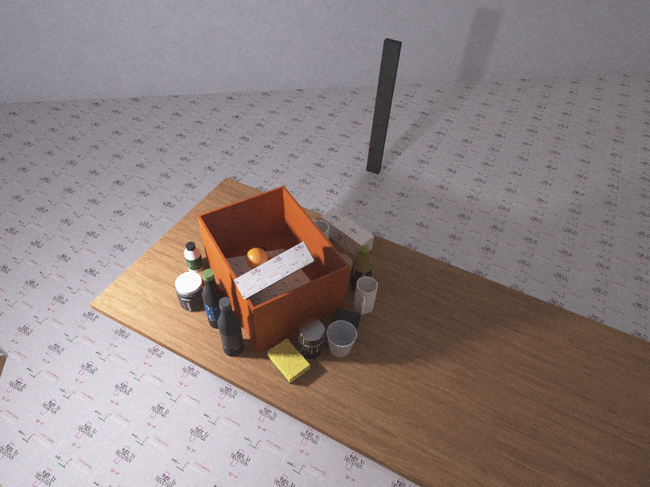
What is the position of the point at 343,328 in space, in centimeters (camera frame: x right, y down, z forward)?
(5.4, 25.0, 134.3)

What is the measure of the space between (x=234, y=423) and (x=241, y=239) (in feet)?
2.897

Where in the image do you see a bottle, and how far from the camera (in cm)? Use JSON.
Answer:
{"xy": [193, 257], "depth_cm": 147.0}

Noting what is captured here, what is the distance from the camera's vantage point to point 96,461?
1.831 metres

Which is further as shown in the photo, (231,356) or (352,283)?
(352,283)

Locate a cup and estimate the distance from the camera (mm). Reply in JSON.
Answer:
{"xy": [341, 337], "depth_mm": 1368}

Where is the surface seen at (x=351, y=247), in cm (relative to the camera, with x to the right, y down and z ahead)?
(9.3, 1.6, 159.8)

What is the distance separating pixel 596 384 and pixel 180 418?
1.584m

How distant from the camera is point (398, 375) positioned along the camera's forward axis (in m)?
1.306

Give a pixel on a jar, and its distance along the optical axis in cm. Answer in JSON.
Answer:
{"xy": [190, 290], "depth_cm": 135.1}

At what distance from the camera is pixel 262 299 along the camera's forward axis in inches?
52.78

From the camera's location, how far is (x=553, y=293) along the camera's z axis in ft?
8.260

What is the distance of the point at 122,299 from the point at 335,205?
5.561 feet

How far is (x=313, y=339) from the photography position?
4.098ft

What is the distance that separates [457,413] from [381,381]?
0.220 meters

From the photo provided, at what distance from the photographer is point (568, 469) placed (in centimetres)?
115.1

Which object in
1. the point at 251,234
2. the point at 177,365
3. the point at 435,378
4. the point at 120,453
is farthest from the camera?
the point at 177,365

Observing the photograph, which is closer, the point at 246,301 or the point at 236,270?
the point at 246,301

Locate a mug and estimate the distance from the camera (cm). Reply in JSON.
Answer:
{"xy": [365, 299], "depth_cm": 136.8}

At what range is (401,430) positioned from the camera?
1.199 meters

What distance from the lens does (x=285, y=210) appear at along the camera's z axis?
1565 mm
